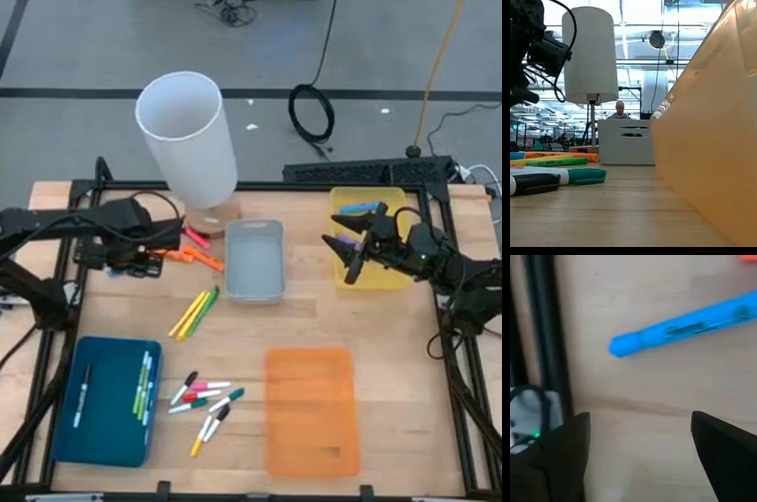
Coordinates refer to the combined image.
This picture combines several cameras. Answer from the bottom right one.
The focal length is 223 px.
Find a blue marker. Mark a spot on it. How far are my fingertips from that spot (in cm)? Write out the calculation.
Where the fingertips would meet: pixel (638, 419), depth: about 11.0 cm
Blue marker: pixel (698, 318), depth: about 14.7 cm
Ahead = object depth - fingertip depth = 14.7 - 11.0 = 3.7 cm
Right of the fingertips: about 4.4 cm
Down from the fingertips: about -6.0 cm
Total distance = sqrt(ahead^2 + right^2 + down^2) = sqrt(3.7^2 + 4.4^2 + (-6.0)^2) = 8.3 cm
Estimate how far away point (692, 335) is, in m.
0.15
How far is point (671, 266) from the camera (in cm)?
15.9
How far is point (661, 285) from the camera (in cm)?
16.5
